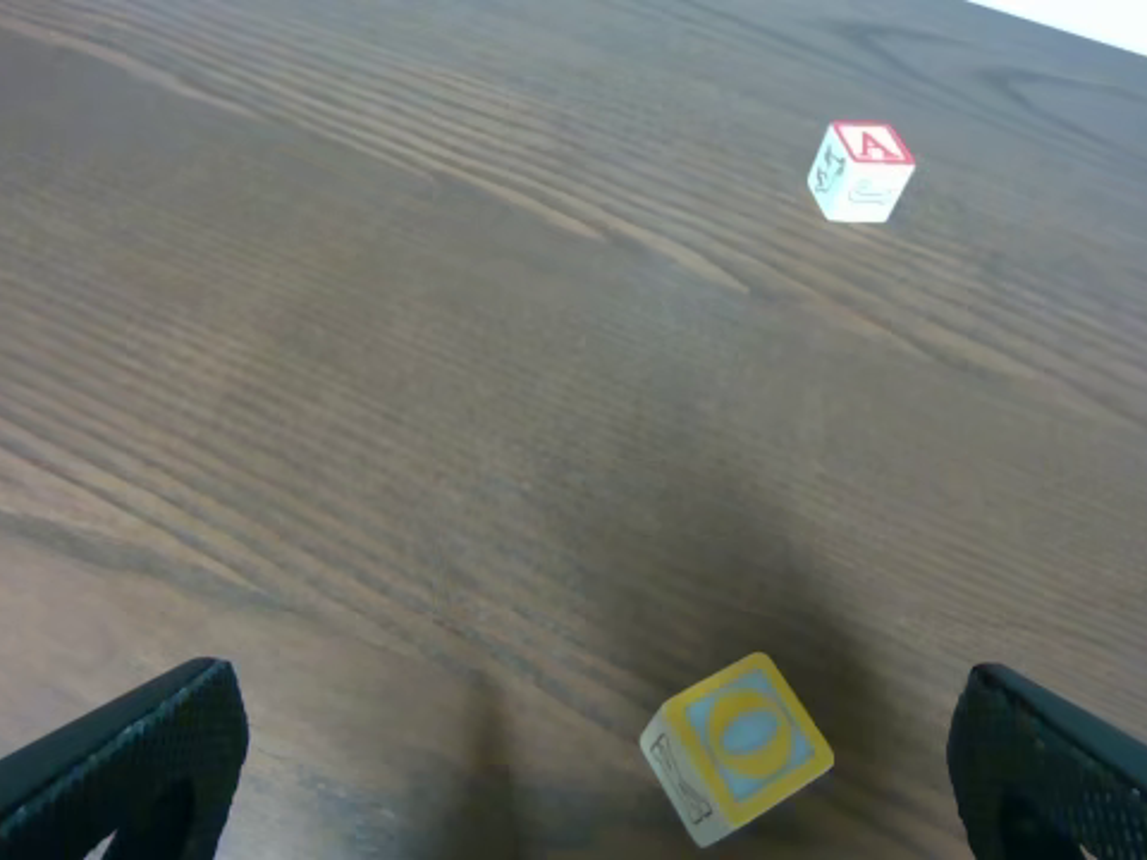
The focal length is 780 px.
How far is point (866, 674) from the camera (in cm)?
21.8
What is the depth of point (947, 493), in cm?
26.0
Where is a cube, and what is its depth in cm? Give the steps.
Pixel: (732, 741)
Edges: (664, 788), (800, 703)
Apparent size = sqrt((800 - 664)^2 + (788 - 703)^2) = 160 px
True size: about 3.8 cm
Depth = focal length * true size / apparent size = 780 * 3.8 / 160 = 18.5 cm
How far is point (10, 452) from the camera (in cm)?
22.1
